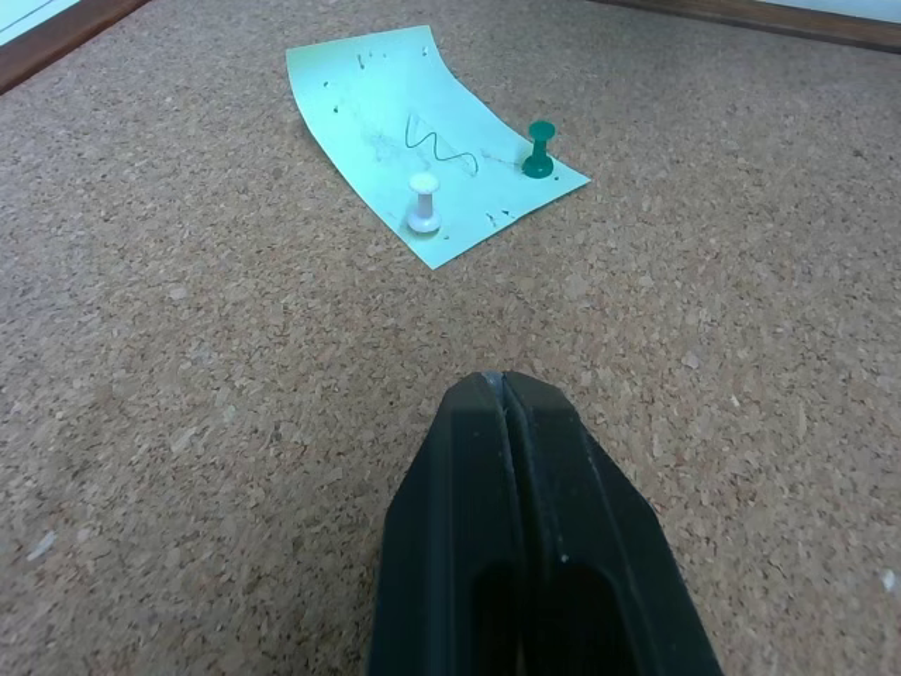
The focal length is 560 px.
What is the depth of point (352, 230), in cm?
13.3
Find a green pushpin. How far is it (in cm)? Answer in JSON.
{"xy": [539, 165], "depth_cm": 14.4}
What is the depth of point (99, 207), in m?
0.136
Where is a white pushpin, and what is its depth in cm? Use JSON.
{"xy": [424, 218], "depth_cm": 13.2}
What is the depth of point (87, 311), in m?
0.117
